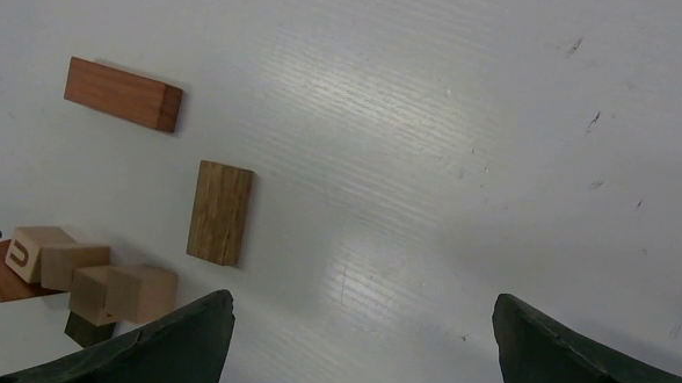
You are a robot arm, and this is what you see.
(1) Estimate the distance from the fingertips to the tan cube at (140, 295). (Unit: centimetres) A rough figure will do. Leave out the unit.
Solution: 19
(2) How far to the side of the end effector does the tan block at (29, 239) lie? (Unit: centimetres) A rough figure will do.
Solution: 24 to the left
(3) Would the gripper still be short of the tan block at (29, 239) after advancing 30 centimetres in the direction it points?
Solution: nope
